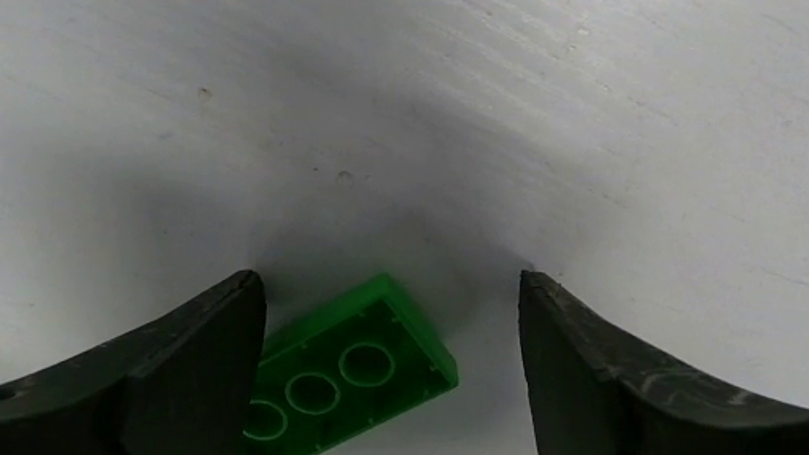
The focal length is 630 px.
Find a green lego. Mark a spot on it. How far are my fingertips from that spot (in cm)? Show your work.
Where the fingertips would meet: at (388, 284), depth ≈ 14.9 cm
Green lego: at (364, 358), depth ≈ 14.6 cm
Ahead = object depth - fingertip depth = 14.6 - 14.9 = -0.3 cm
Right of the fingertips ≈ -0.5 cm
Down from the fingertips ≈ 1.7 cm
Total distance = sqrt(ahead^2 + right^2 + down^2) = sqrt((-0.3)^2 + (-0.5)^2 + 1.7^2) = 1.8 cm
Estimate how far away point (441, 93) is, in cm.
12.9
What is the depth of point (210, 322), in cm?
11.2
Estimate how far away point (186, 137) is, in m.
0.133
